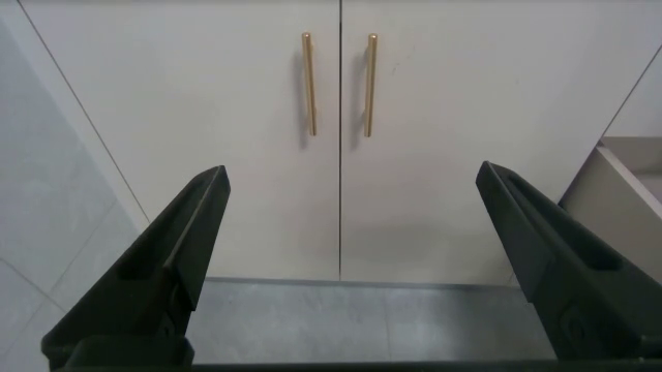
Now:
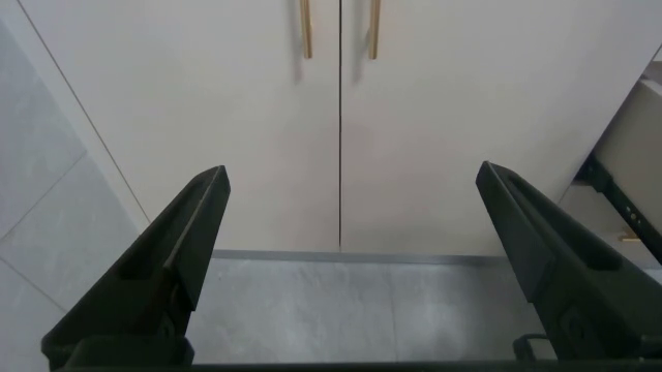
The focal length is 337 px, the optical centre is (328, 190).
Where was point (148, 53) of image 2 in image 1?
[175, 126]
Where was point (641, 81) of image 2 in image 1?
[600, 147]
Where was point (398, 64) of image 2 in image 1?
[390, 136]
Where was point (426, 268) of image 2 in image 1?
[419, 291]
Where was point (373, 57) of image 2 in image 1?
[368, 135]
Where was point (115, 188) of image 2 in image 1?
[139, 228]
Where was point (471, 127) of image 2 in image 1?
[454, 183]
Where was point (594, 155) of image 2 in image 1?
[564, 203]
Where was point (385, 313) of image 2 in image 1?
[381, 335]
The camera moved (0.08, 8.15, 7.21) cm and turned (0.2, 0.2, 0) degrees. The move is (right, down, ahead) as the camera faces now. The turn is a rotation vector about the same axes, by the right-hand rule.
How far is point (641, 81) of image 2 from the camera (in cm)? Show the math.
In image 1: (600, 147)
Lens distortion: too large to triangulate
Estimated depth ≈ 43.9 cm
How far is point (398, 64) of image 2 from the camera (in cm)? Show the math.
In image 1: (390, 136)
Lens distortion: small
With the camera's turn undone = (390, 136) rotated by (-0.2, -0.2, 0) degrees = (389, 137)
Parallax in y = 137 − 64 = 73 px
Pixels from centre = 137 − 190 = -53 px
Depth = (focal length × move down − pixels from centre × move ahead) ÷ parallax = (337 × 8.15 − (-53) × 7.21) ÷ 73 = (2746.55 − (-382.13)) ÷ 73 = 3128.68 ÷ 73 = 42.9 cm
